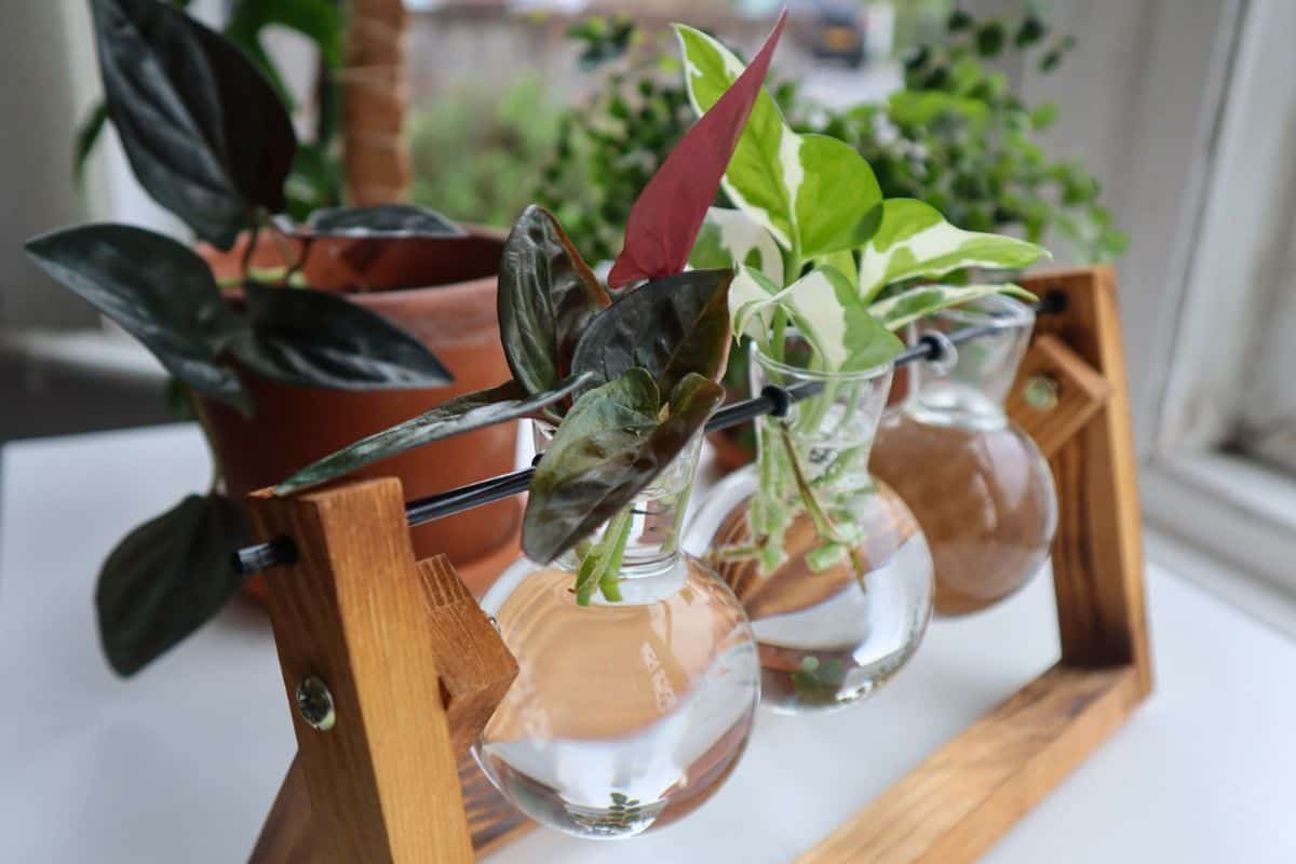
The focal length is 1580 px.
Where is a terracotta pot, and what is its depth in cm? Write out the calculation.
Location: (362, 415)
Endpoints: (338, 239), (475, 591)
Span in the image = √((475 - 338)² + (591 - 239)²) = 378 px
Physical span ≈ 14.4 cm
Distance from the camera = focal length · physical span / span in the image = 1580 · 14.4 / 378 = 60.2 cm
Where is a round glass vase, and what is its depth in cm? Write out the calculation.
Location: (622, 677)
Endpoints: (579, 833), (700, 436)
Span in the image = √((700 - 579)² + (833 - 436)²) = 415 px
Physical span ≈ 11.6 cm
Distance from the camera = focal length · physical span / span in the image = 1580 · 11.6 / 415 = 44.2 cm
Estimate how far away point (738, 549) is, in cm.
51.6
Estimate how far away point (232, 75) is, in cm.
55.6
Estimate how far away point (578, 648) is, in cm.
43.6
